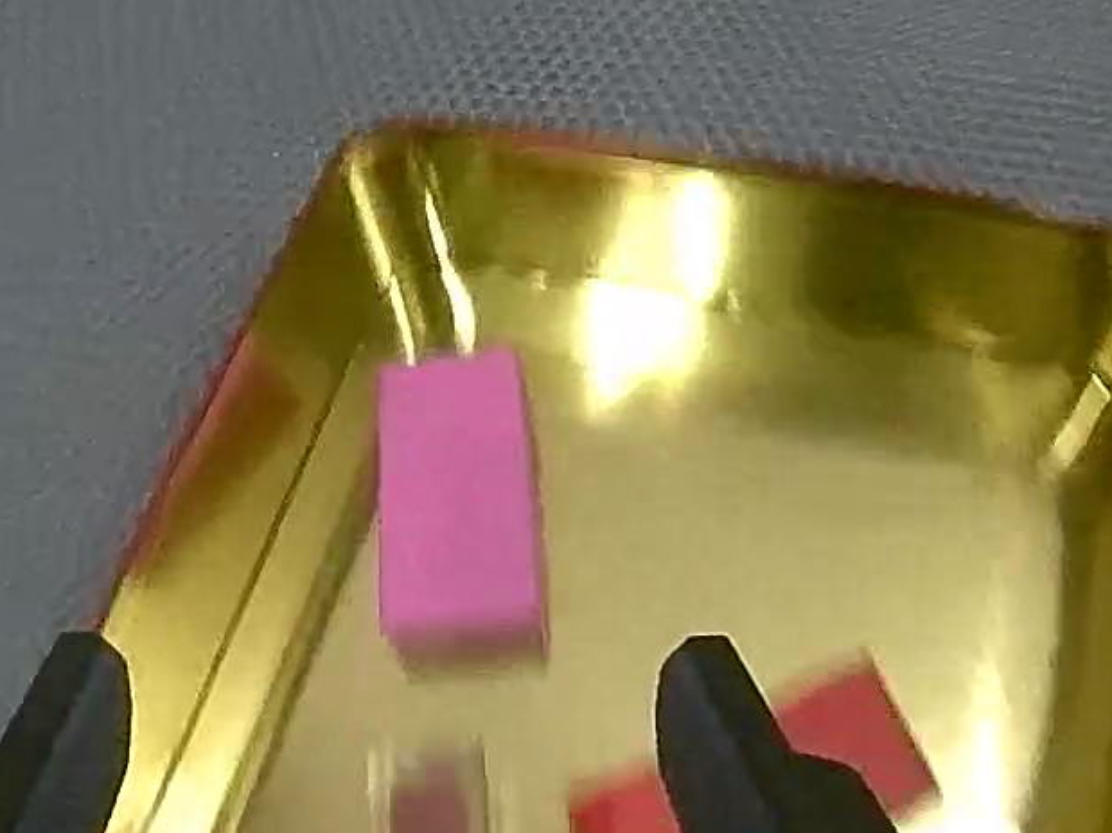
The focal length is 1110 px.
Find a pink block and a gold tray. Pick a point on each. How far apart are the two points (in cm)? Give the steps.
Pink block: at (462, 559), depth: about 20.5 cm
Gold tray: at (830, 420), depth: about 21.6 cm
Offset across the image: about 8.1 cm
Depth offset = 21.6 - 20.5 = 1.1 cm
Total distance = sqrt(offset across the image^2 + depth offset^2) = sqrt(8.1^2 + 1.1^2) = 8.2 cm
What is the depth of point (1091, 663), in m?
0.172
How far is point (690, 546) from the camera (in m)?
0.211
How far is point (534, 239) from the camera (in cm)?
23.9
